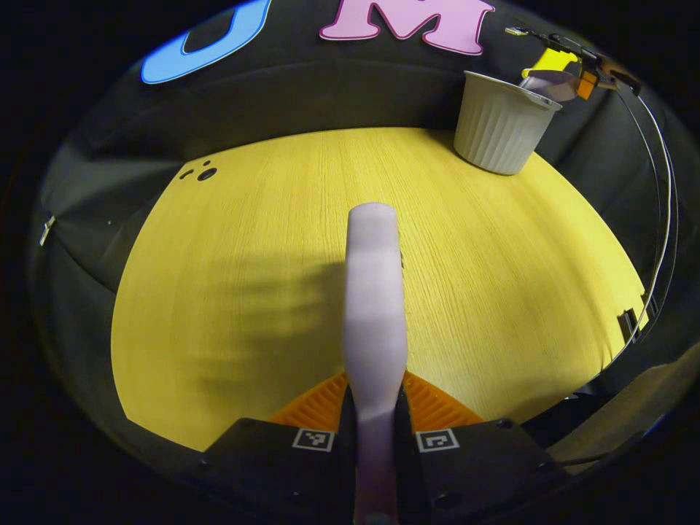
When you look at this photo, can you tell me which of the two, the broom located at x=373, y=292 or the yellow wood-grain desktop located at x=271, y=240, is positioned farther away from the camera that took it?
the yellow wood-grain desktop
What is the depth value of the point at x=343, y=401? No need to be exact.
approx. 103 mm
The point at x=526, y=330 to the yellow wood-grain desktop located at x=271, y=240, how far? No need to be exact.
approx. 372 mm
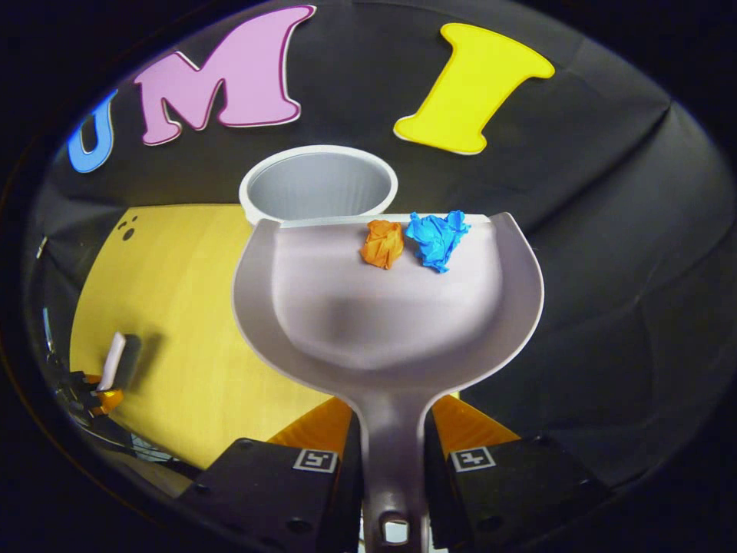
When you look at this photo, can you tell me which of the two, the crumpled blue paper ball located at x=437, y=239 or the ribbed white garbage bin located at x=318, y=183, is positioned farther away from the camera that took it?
the ribbed white garbage bin
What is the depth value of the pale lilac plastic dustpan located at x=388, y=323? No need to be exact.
approx. 167 mm
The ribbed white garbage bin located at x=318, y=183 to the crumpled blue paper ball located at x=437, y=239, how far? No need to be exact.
approx. 313 mm
